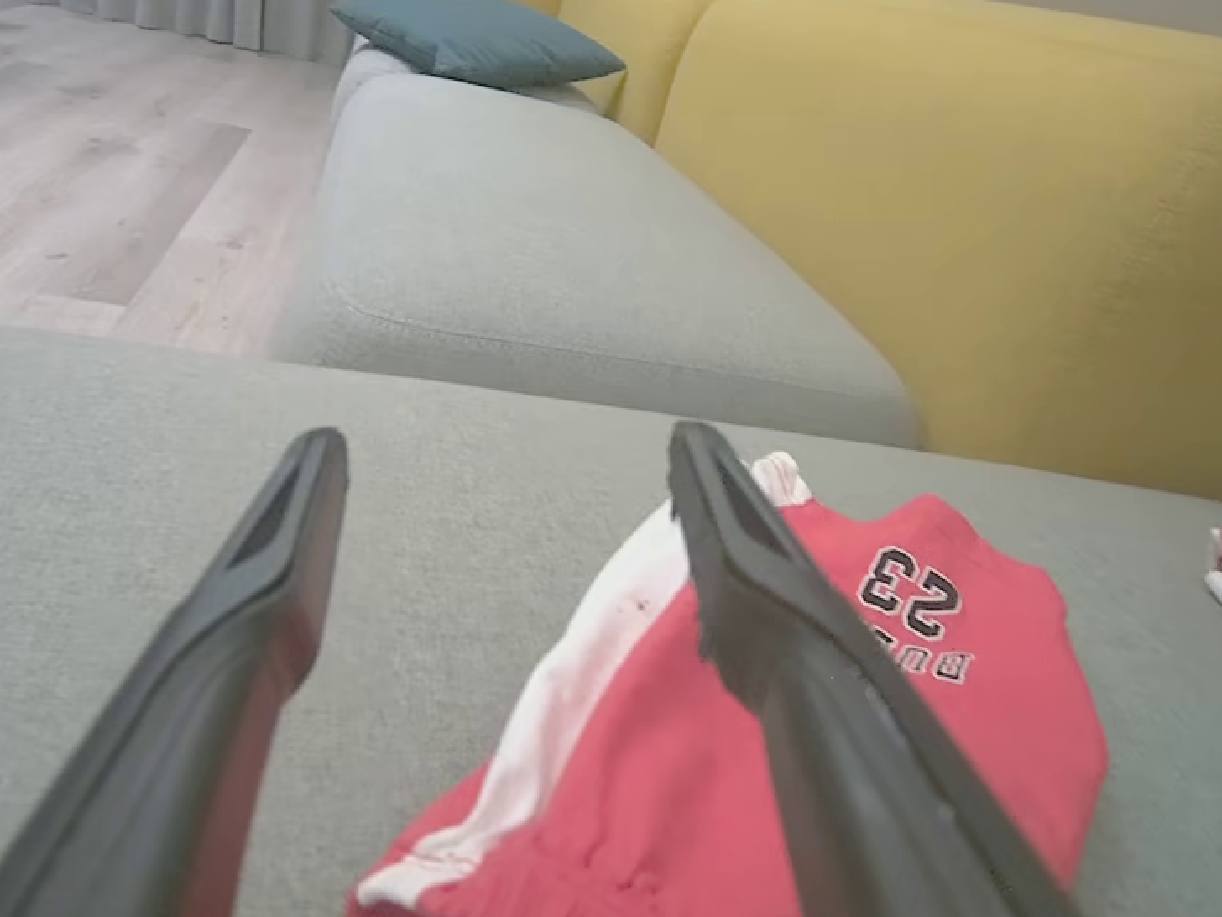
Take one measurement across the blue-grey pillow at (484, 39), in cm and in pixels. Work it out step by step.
Real size ≈ 64.2 cm
Endpoints: (333, 9), (621, 67)
Apparent size = √((621 − 333)² + (67 − 9)²) = 294 px
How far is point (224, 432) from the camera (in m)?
0.375
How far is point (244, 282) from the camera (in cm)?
140.0
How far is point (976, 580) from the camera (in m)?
0.333
